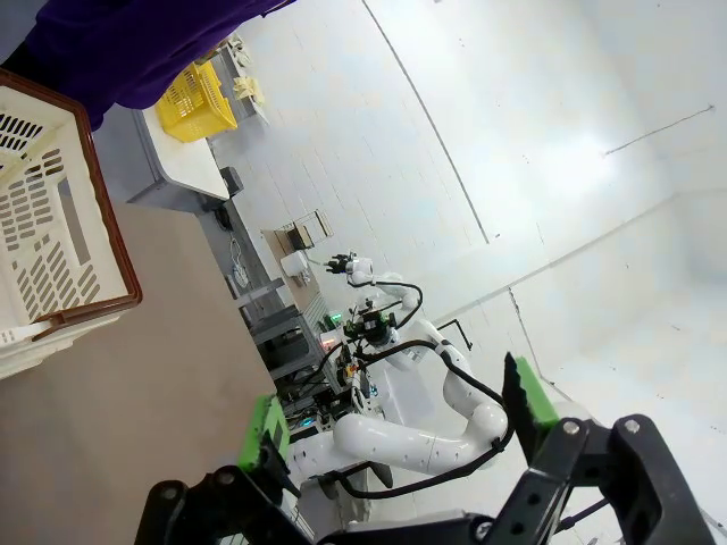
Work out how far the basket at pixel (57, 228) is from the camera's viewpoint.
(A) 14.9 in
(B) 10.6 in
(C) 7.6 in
A
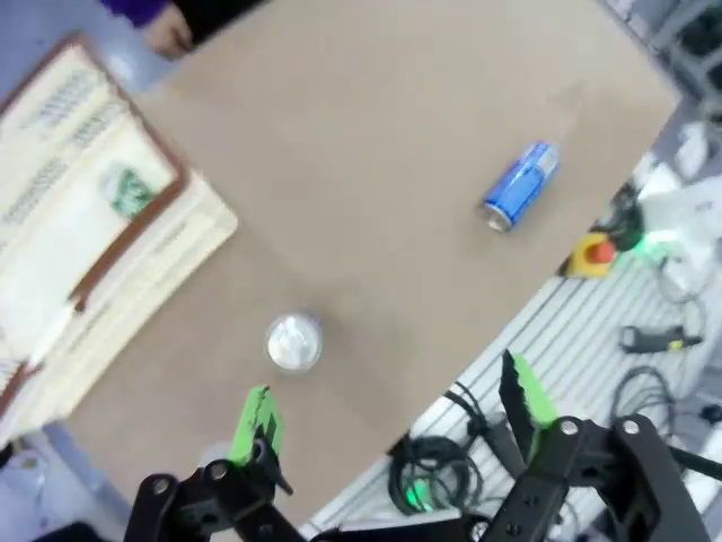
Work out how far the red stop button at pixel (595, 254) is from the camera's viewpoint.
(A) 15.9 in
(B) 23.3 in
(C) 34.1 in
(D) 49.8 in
B
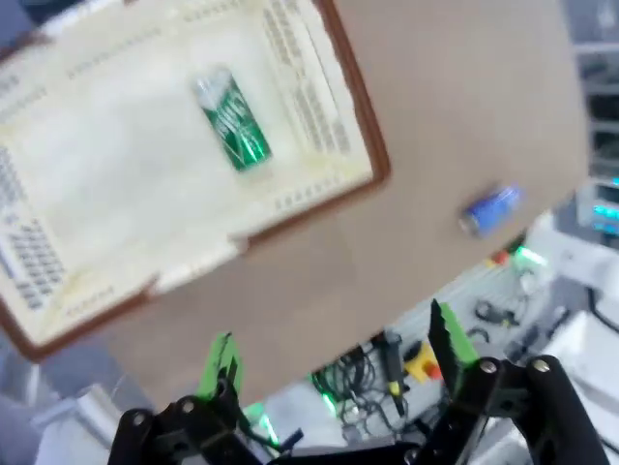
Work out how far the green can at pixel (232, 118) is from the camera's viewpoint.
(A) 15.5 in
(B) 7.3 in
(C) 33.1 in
A
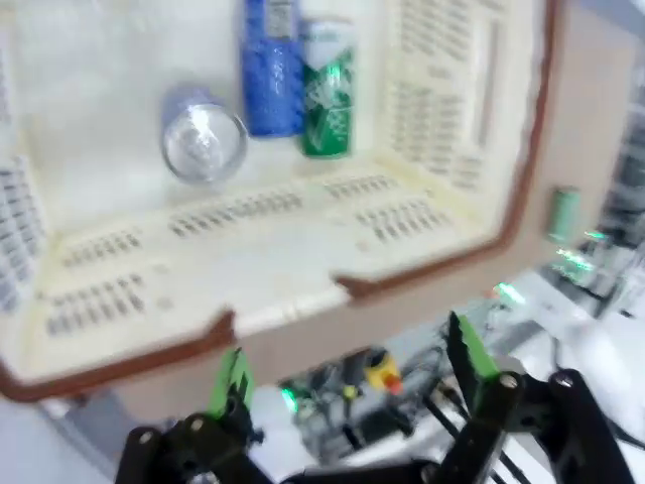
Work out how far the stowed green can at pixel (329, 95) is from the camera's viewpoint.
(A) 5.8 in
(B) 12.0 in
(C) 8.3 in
B
